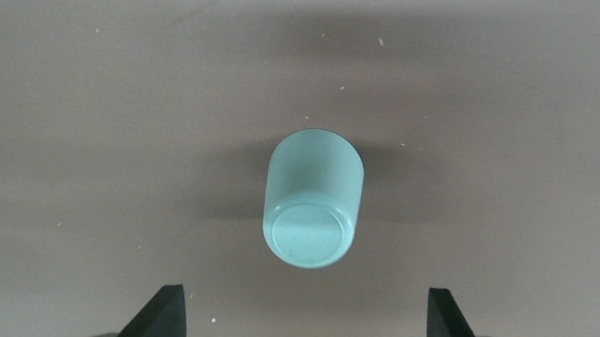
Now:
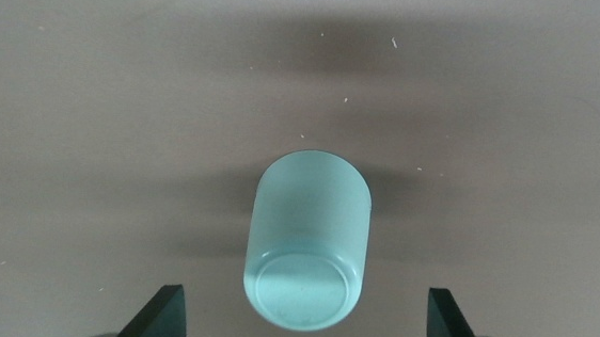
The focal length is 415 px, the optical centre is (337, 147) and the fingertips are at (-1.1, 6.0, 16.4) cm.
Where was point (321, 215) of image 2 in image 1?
[323, 177]
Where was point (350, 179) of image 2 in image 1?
[346, 151]
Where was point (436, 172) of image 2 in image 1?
[416, 147]
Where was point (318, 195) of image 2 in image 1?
[320, 162]
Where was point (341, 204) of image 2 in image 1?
[338, 169]
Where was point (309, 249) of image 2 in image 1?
[312, 201]
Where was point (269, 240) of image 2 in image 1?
[281, 196]
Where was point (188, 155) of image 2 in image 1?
[214, 133]
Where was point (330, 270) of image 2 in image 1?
[329, 217]
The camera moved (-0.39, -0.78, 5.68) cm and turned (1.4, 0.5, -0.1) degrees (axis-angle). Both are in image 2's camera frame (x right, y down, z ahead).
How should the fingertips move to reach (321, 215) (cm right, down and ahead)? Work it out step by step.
Match in image 1: (323, 177)
Lens distortion: small
Without the rotation = (323, 177) rotated by (-1.4, -0.5, 0.1) degrees = (319, 187)
Parallax in y = 187 - 215 = -28 px
Pixels from centre = 187 - 147 = 40 px
Depth = (focal length · move down - pixels from centre · move ahead) / parallax = (415 · (-0.78) - 40 · 5.68) / (-28) = (-323.7 - 227.2) / (-28) = -550.9 / (-28) = 19.7 cm
Right of the camera = (x - centre x) · depth / focal length = (321 - 337) · 19.7 / 415 = -0.8 cm
Down from the camera = (y - centre y) · depth / focal length = (215 - 147) · 19.7 / 415 = 3.2 cm
From the fingertips = (right, down, depth) - fingertips = (-0.8, 3.2, 19.7) - (-1.1, 6.0, 16.4) = (0.3, -2.8, 3.3) cm
If I closed now, would that point be between the fingertips? no
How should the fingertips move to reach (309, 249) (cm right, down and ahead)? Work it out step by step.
Match in image 1: (312, 201)
Lens distortion: small
Without the rotation = (312, 201) rotated by (-1.4, -0.5, 0.1) degrees = (308, 211)
Parallax in y = 211 - 249 = -38 px
Pixels from centre = 211 - 147 = 64 px
Depth = (focal length · move down - pixels from centre · move ahead) / parallax = (415 · (-0.78) - 64 · 5.68) / (-38) = (-323.7 - 363.52) / (-38) = -687.22 / (-38) = 18.1 cm
Right of the camera = (x - centre x) · depth / focal length = (309 - 337) · 18.1 / 415 = -1.2 cm
Down from the camera = (y - centre y) · depth / focal length = (249 - 147) · 18.1 / 415 = 4.4 cm
From the fingertips = (right, down, depth) - fingertips = (-1.2, 4.4, 18.1) - (-1.1, 6.0, 16.4) = (-0.1, -1.6, 1.7) cm
If I closed now, would that point be between the fingertips? no
